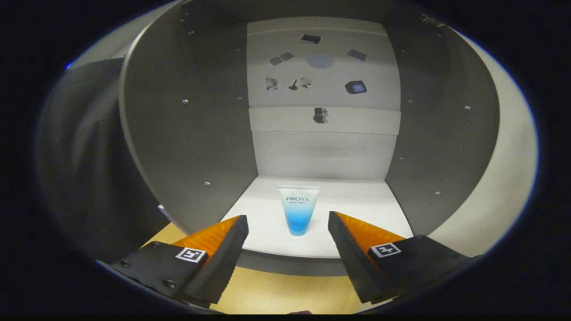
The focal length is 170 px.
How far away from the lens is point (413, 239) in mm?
74

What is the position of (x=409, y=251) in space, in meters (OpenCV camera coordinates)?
(0.069, 0.058, 0.064)

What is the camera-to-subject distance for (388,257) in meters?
0.07

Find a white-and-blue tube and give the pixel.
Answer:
(299, 210)

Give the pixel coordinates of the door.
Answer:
(85,146)

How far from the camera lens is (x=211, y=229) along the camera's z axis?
0.11m

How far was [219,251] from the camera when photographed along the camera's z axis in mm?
86

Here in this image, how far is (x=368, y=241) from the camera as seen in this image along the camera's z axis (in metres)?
0.09

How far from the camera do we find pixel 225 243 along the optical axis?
0.319 ft

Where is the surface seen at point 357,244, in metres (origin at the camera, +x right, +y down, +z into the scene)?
(0.045, 0.061, 0.091)

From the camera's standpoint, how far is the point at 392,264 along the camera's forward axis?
5.9cm

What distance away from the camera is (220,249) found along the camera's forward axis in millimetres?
88

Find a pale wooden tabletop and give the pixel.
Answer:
(287, 293)
